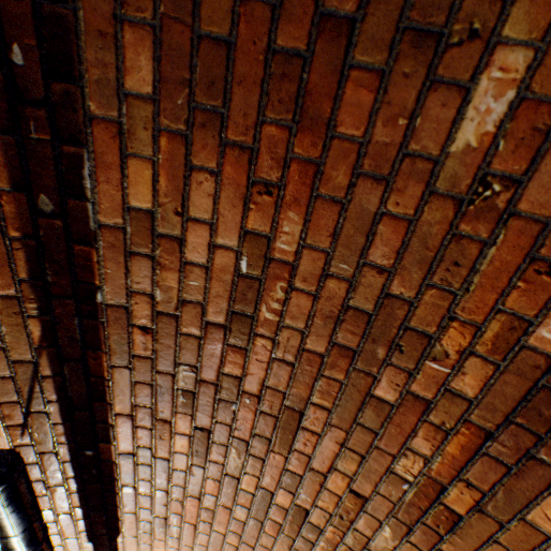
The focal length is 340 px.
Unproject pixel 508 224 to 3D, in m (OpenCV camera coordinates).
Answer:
(0.56, -0.12, 0.86)

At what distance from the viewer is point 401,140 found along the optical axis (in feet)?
2.85

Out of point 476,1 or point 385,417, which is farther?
point 385,417

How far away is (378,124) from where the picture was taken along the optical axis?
869mm

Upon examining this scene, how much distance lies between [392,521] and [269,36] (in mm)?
1764

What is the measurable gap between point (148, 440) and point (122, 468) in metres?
0.31

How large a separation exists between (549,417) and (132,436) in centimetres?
165

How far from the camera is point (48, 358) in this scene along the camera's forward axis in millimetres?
1326

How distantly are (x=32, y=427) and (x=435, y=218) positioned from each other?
72.9 inches

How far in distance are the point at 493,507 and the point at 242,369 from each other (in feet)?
3.16

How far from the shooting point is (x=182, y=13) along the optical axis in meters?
0.82

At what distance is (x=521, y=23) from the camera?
72cm

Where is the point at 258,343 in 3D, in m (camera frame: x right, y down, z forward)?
(-0.06, 0.26, 1.27)

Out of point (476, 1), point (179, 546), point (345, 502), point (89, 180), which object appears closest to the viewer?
point (476, 1)

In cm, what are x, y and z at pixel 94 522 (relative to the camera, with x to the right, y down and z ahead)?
(-112, 153, 202)

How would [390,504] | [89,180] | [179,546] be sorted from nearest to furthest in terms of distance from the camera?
1. [89,180]
2. [390,504]
3. [179,546]

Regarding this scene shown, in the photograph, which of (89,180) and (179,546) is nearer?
(89,180)

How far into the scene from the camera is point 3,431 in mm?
1478

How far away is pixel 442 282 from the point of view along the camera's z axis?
977 mm

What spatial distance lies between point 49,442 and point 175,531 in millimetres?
1070

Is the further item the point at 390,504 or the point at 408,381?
the point at 390,504

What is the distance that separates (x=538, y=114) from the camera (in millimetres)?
765

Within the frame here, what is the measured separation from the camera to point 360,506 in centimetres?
148
